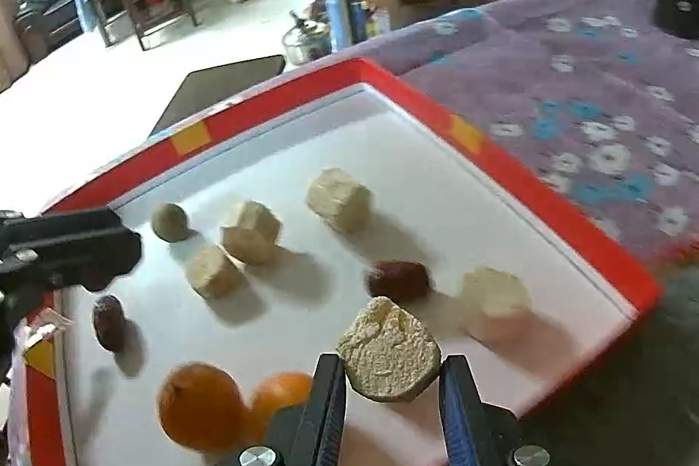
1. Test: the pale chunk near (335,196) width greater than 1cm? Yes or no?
Yes.
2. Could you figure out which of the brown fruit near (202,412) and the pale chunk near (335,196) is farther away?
pale chunk
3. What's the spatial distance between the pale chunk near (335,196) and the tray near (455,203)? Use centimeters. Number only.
6.4
